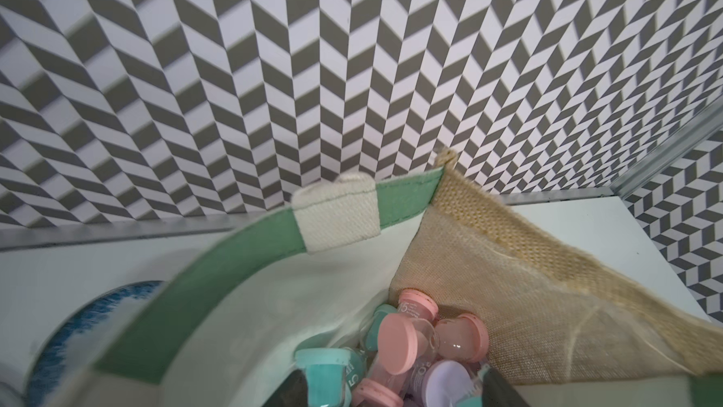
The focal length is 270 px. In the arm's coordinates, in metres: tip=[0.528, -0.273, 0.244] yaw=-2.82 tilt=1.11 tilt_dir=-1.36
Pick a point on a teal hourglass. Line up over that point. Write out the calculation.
Teal hourglass: at (326, 379)
Spot straight below the gripper: (336, 400)
Gap right in the picture: about -0.009 m
Gap up in the picture: about 0.012 m
Picture right, in the arm's axes = (cos(yaw), sin(yaw)) = (cos(-2.82), sin(-2.82)) = (-0.949, -0.316)
Picture up, in the arm's axes = (-sin(yaw), cos(yaw)) = (0.316, -0.949)
Move = gap right * picture right + gap up * picture up = -0.009 * (-0.949, -0.316) + 0.012 * (0.316, -0.949) = (0.012, -0.009) m
Goal = tip + move = (0.528, -0.273) + (0.012, -0.009) = (0.540, -0.282) m
Length of the move = sqrt(0.012^2 + (-0.009)^2) = 0.015 m
Lined up to begin with (within 0.02 m)? 0.015 < 0.02, so yes
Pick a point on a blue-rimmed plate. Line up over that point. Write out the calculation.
Blue-rimmed plate: at (76, 332)
Spot straight below the gripper: (336, 400)
Gap right in the picture: about -0.227 m
Gap up in the picture: about 0.049 m
Picture right, in the arm's axes = (cos(yaw), sin(yaw)) = (cos(-2.82), sin(-2.82)) = (-0.949, -0.316)
Picture up, in the arm's axes = (-sin(yaw), cos(yaw)) = (0.316, -0.949)
Move = gap right * picture right + gap up * picture up = -0.227 * (-0.949, -0.316) + 0.049 * (0.316, -0.949) = (0.231, 0.025) m
Goal = tip + move = (0.528, -0.273) + (0.231, 0.025) = (0.759, -0.248) m
Length of the move = sqrt(0.231^2 + 0.025^2) = 0.232 m
Lined up to begin with (within 0.02 m)? 0.232 >= 0.02, so no
